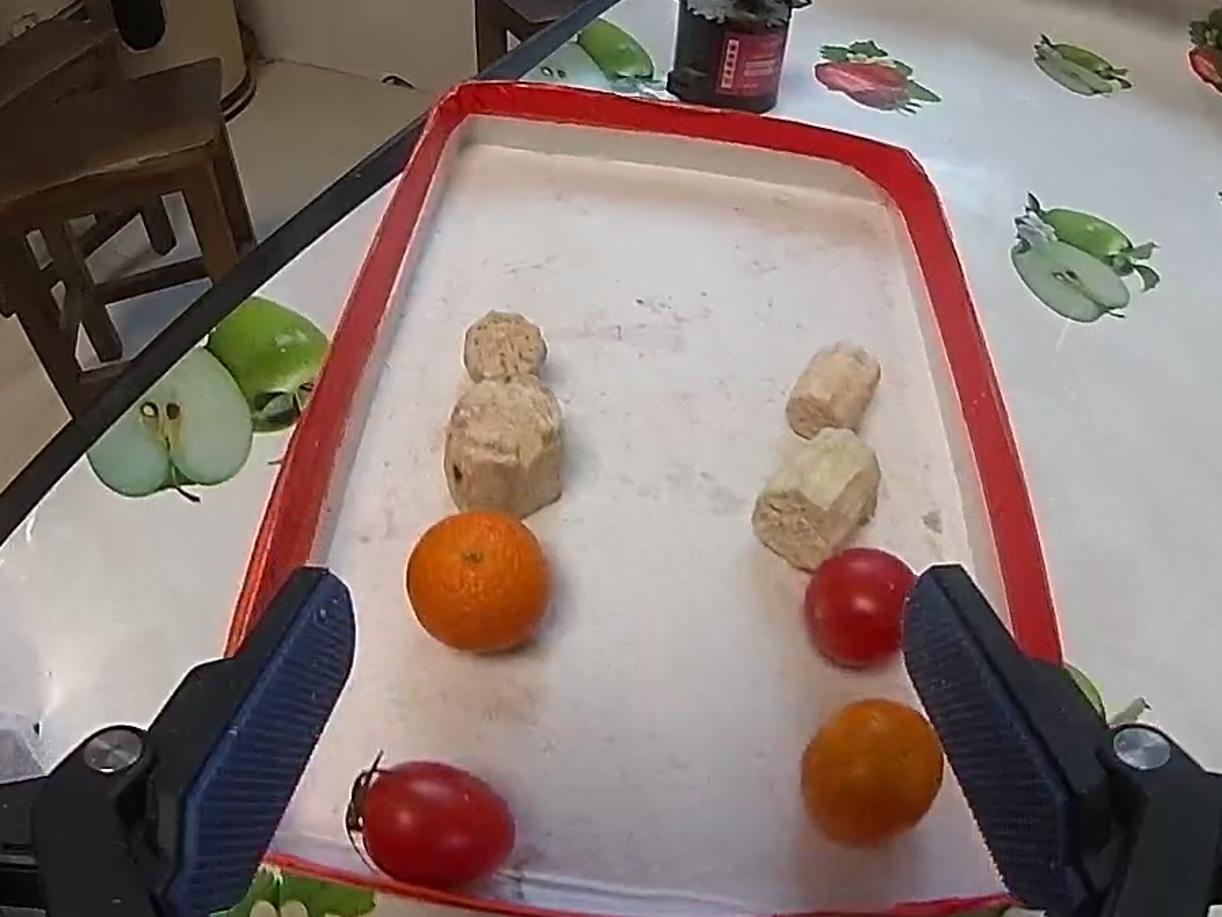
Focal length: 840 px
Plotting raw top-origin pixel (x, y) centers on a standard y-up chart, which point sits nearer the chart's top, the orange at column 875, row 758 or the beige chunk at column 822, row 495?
the orange
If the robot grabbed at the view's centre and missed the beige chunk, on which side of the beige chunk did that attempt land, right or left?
left
